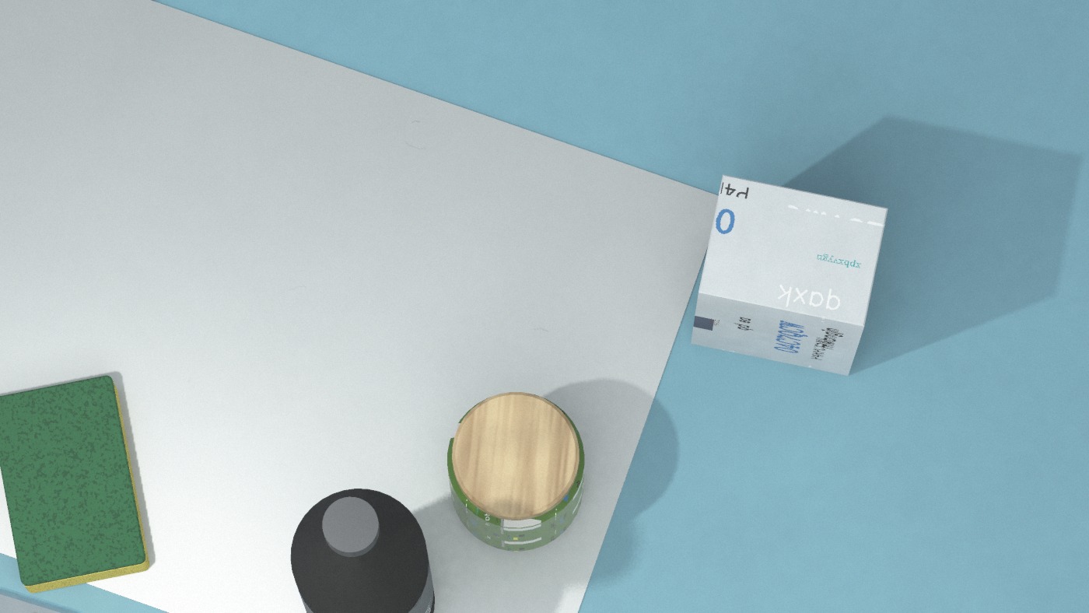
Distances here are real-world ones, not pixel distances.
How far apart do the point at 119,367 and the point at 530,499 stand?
0.292 meters

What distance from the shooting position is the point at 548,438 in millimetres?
2778

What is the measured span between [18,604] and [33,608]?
11mm

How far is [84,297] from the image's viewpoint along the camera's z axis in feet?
9.565

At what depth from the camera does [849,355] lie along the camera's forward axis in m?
2.847

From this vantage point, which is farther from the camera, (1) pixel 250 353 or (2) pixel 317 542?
(1) pixel 250 353

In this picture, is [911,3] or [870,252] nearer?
[870,252]

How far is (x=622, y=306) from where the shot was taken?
291.4 cm

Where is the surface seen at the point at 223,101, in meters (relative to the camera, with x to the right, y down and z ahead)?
(-0.194, -0.124, 2.939)

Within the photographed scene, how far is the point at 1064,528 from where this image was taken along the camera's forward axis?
2.889 metres

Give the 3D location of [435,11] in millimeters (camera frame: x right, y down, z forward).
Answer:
(-66, -180, 2952)

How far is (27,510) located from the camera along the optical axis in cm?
285.3

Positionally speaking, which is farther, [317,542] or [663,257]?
[663,257]

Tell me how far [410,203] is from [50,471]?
272 millimetres

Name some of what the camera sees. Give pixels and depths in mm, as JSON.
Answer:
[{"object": "jar", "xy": [516, 471], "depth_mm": 2774}, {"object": "box", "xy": [788, 274], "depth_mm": 2760}]

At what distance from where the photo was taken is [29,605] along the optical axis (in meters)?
3.582

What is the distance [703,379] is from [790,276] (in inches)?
6.50

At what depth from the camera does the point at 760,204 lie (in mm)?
2768
